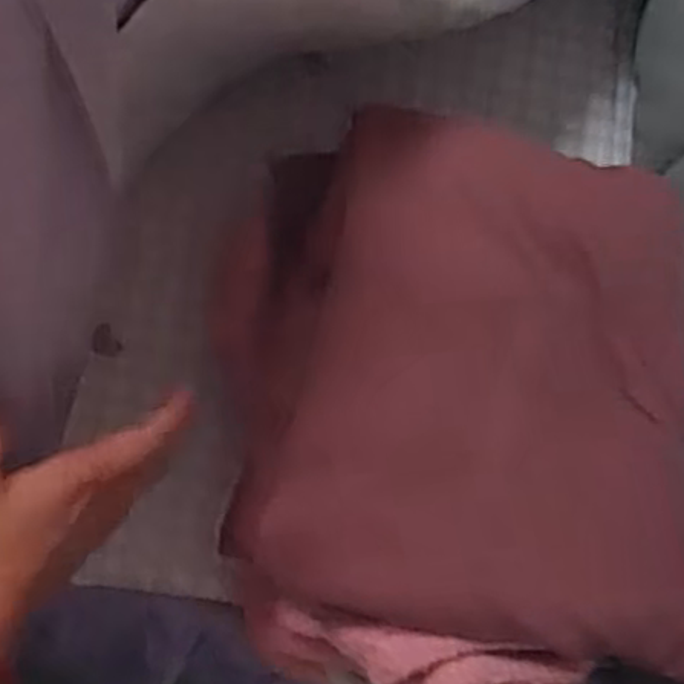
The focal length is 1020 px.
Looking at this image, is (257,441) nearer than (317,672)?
Yes

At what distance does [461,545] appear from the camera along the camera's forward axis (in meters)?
0.534

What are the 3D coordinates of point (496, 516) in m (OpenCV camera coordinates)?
(0.080, 0.092, 0.539)

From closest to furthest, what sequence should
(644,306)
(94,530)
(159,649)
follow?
(94,530)
(644,306)
(159,649)

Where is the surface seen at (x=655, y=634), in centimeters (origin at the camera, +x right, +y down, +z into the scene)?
(17.0, 16.0, 56.5)

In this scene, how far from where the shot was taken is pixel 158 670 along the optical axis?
71.0 cm

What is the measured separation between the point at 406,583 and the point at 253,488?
96mm

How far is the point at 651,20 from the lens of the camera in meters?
0.769

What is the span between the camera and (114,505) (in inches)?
19.32

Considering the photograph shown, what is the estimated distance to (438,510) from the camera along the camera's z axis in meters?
0.538

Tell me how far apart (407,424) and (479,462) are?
4.3 centimetres

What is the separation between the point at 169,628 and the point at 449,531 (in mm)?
248

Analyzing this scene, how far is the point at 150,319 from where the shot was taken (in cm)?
73.3

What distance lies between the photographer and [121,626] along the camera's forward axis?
0.687 m

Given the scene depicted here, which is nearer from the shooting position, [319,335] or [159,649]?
[319,335]

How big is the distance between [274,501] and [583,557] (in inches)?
6.52

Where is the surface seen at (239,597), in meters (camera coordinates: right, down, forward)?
(-0.068, 0.171, 0.668)

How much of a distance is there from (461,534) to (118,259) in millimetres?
346

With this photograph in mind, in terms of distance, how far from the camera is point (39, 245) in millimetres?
453

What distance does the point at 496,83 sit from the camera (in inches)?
33.29

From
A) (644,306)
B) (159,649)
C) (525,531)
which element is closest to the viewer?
(525,531)

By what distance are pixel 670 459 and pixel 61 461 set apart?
1.119 ft

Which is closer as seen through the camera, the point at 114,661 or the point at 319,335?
the point at 319,335
